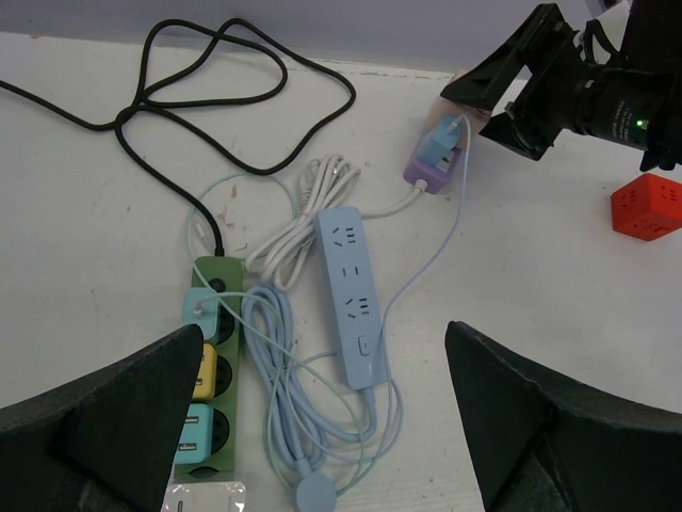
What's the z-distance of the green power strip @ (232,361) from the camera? 0.365 m
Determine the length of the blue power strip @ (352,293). 0.175 m
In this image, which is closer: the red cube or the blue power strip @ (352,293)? the blue power strip
